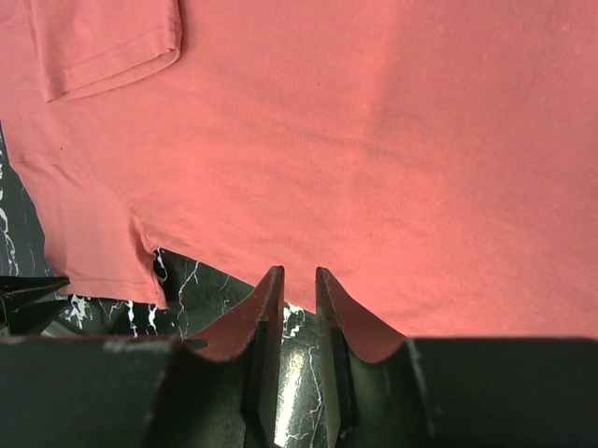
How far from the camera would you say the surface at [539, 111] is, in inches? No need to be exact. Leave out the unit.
8
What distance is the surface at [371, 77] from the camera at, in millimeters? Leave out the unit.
238
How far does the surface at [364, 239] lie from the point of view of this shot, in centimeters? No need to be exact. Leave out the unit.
27
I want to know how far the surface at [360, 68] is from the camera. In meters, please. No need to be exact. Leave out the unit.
0.24
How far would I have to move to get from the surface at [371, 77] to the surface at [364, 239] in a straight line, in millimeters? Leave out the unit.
113
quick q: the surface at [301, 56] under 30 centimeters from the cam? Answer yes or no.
Yes
